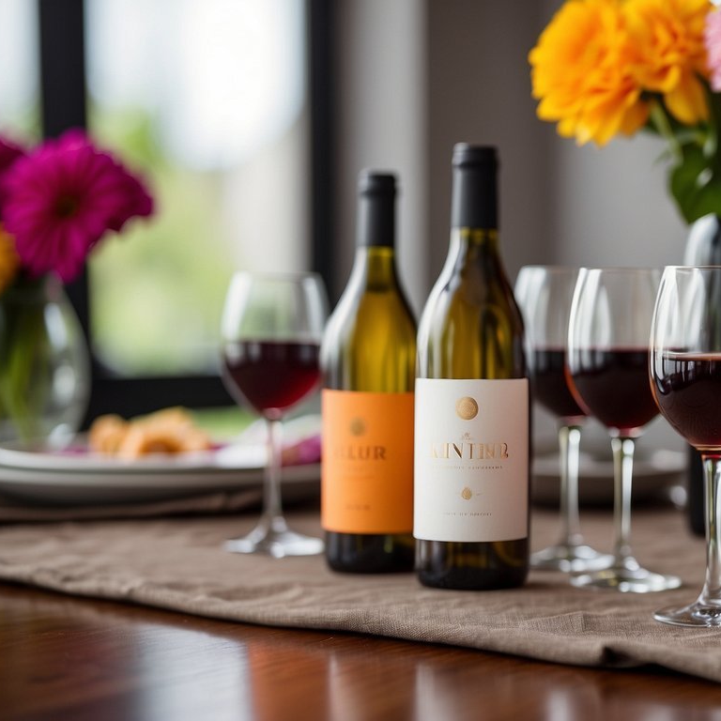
Set the gripper width for the dark glass bottle at (x=470, y=404): how wide is it? Use meters. Return JSON.
Answer: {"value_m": 0.07}
As seen in the photo, which lies farther from the camera: the white plate at (x=127, y=464) or the dark glass bottle at (x=470, y=404)? Return JSON.
Answer: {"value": "white plate"}
What depth does the camera see the glass of red wine at (x=712, y=401) at? Use meters. Return JSON.
Answer: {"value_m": 1.16}
How long is the dark glass bottle at (x=470, y=404) in actual size? Use meters. Return JSON.
Answer: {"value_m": 0.28}
